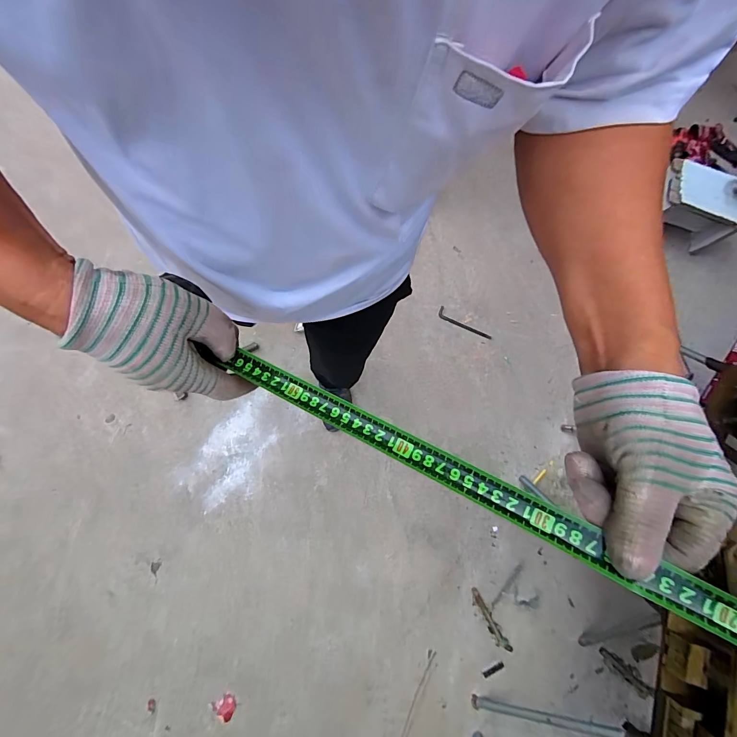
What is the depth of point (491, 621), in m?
1.220
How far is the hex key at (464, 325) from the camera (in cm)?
138.8
